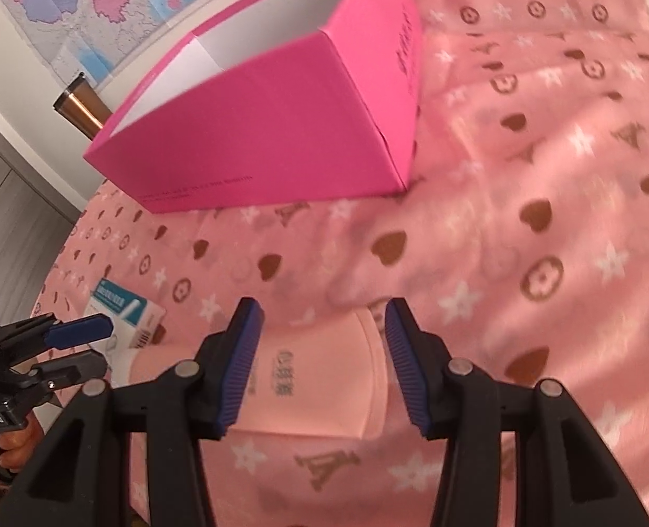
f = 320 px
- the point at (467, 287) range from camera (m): 0.13
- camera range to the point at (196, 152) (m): 0.19
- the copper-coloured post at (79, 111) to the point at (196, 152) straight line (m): 0.46
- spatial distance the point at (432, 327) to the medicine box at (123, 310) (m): 0.22
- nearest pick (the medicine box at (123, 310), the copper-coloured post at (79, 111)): medicine box
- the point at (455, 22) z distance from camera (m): 0.24
